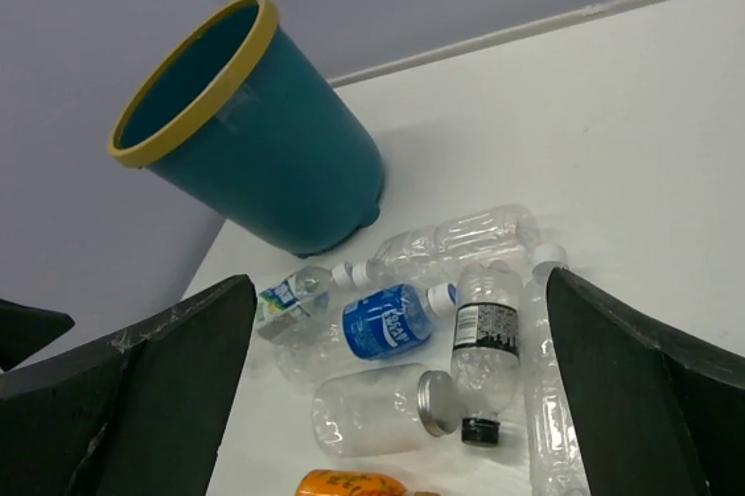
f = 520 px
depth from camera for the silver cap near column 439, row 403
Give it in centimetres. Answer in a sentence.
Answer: That's 43 cm.
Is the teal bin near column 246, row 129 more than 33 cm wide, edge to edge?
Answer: No.
